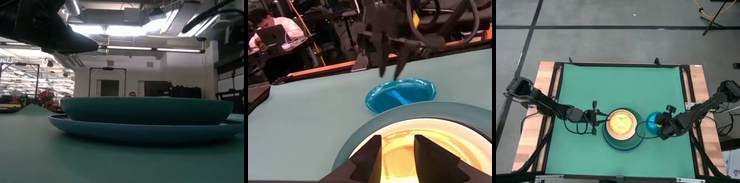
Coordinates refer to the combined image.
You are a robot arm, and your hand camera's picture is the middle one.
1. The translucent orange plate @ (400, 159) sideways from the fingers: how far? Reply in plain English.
In the left-right direction, the translucent orange plate @ (400, 159) is displaced from the claw by 1.7 centimeters to the right.
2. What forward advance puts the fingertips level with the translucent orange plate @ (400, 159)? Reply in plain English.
The remaining forward travel before the fingers are even with the translucent orange plate @ (400, 159) is 11.5 centimeters.
